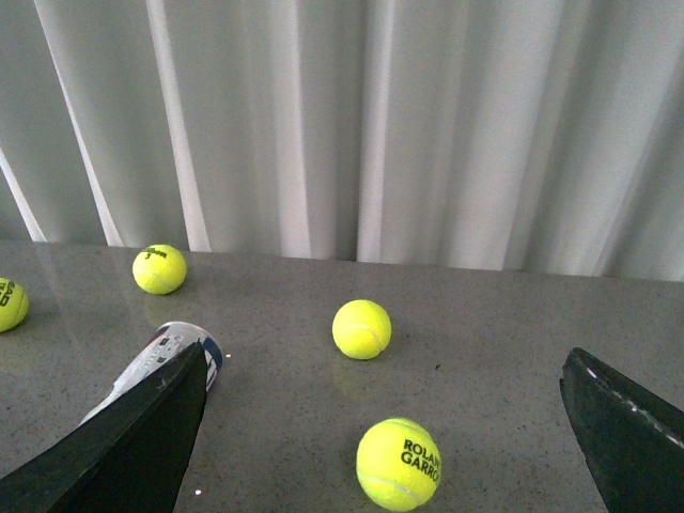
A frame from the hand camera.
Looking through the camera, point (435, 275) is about 67 centimetres away.
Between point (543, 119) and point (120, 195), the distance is 64 centimetres.
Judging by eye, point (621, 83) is 54 centimetres from the camera.
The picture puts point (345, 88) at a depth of 59 centimetres.
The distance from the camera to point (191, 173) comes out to 63 centimetres.
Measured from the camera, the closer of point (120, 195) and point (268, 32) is point (268, 32).
